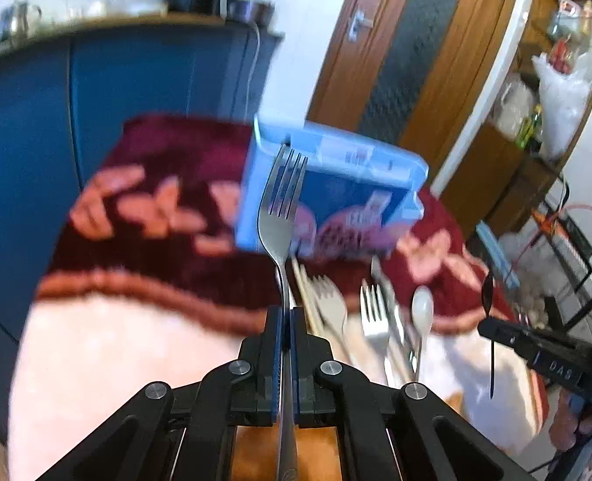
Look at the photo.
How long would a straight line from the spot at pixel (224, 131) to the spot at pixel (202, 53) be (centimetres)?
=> 54.8cm
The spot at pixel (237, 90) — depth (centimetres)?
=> 109.6cm
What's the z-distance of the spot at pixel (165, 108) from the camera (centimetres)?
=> 69.4cm
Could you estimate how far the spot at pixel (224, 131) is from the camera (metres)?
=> 0.435m
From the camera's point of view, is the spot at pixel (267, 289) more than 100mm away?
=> yes
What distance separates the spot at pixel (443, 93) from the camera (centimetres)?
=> 115.9cm
